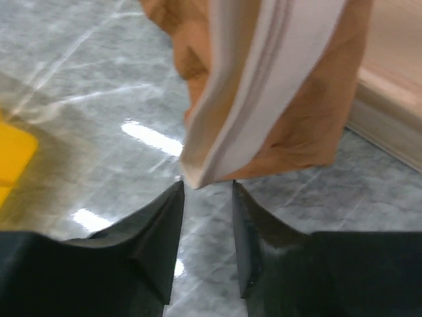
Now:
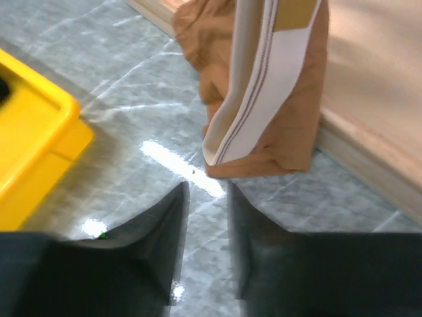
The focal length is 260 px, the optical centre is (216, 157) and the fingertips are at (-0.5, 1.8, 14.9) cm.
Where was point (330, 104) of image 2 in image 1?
[366, 62]
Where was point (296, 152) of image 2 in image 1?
[320, 144]
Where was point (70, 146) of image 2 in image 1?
[6, 165]
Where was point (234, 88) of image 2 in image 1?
[223, 62]
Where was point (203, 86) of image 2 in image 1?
[179, 55]
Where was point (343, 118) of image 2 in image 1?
[392, 82]
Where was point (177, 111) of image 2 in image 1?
[147, 95]
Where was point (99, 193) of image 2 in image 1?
[58, 222]
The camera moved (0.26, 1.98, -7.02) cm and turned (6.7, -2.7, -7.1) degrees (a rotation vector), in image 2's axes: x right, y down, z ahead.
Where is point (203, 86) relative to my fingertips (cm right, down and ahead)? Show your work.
Same point in image 1: (179, 55)
Lens distortion: small
Corrected for the turn = (179, 55) rotated by (-6.7, 2.7, 7.1) degrees = (203, 86)
Shift in x = 203 - 203 = 0 px, too small to triangulate
Depth ≈ 26.8 cm
Right of the camera = (x - centre x) * depth / focal length = (203 - 216) * 26.8 / 260 = -1.3 cm
Down from the camera = (y - centre y) * depth / focal length = (86 - 157) * 26.8 / 260 = -7.3 cm
From the fingertips = (right, down, depth) - fingertips = (-1.3, -7.3, 26.8) - (-0.5, 1.8, 14.9) = (-0.8, -9.1, 11.9) cm
Between the fingers? no
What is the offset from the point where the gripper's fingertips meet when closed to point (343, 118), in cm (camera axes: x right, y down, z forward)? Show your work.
Same point in image 1: (392, 82)
Lens distortion: small
Corrected for the turn = (392, 82) rotated by (-6.7, 2.7, 7.1) degrees = (413, 135)
Shift in x = 413 - 343 = 70 px
Pixels from centre = 413 - 216 = 197 px
Depth = (focal length * move right - pixels from centre * move ahead) / shift = (260 * 0.26 - 197 * (-7.02)) / 70 = (67.6 - (-1382.94)) / 70 = 1450.54 / 70 = 20.7 cm
Right of the camera = (x - centre x) * depth / focal length = (343 - 216) * 20.7 / 260 = 10.1 cm
Down from the camera = (y - centre y) * depth / focal length = (118 - 157) * 20.7 / 260 = -3.1 cm
From the fingertips = (right, down, depth) - fingertips = (10.1, -3.1, 20.7) - (-0.5, 1.8, 14.9) = (10.6, -4.9, 5.8) cm
Between the fingers? no
